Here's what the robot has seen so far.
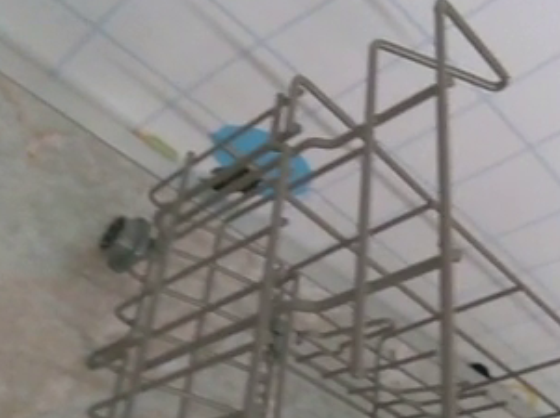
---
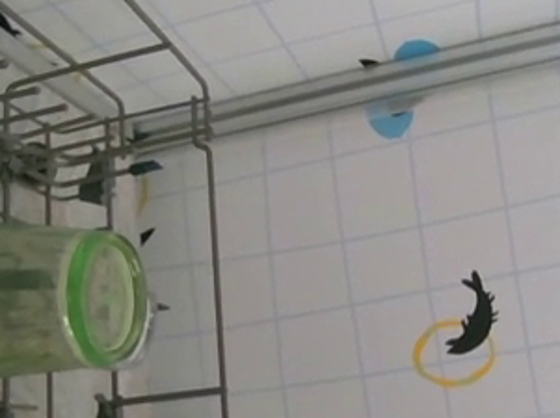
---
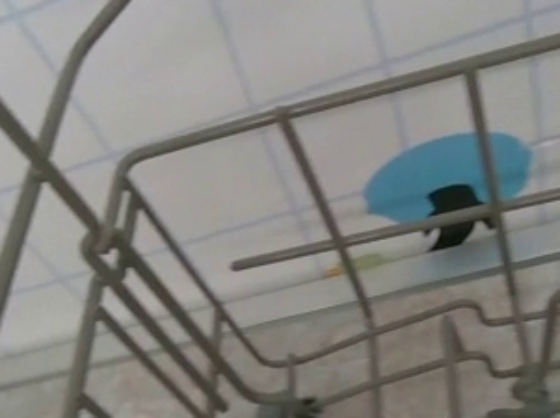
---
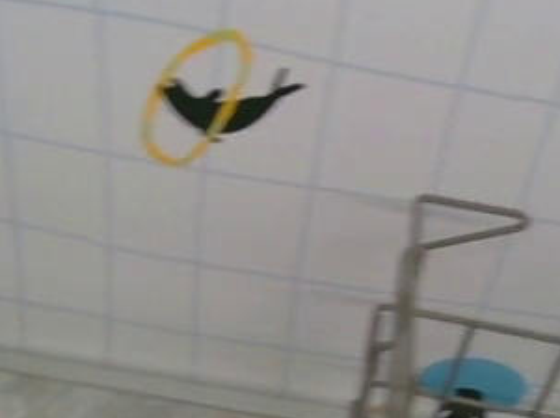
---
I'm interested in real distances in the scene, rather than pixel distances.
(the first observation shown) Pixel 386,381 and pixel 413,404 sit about 1.2 inches from each other.
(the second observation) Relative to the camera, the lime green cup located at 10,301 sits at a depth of 11.9 inches.
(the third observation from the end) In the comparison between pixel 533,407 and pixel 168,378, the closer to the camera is pixel 533,407.
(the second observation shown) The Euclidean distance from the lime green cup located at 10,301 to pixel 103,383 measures 13.9 inches.
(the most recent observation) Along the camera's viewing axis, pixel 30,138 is 20.7 inches out.
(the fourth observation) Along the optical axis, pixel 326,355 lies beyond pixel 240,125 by 3.6 inches.
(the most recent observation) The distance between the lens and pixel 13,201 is 21.9 inches.
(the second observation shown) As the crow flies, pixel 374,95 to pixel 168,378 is 14.7 inches.
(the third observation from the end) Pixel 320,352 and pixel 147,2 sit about 14.5 inches from each other.
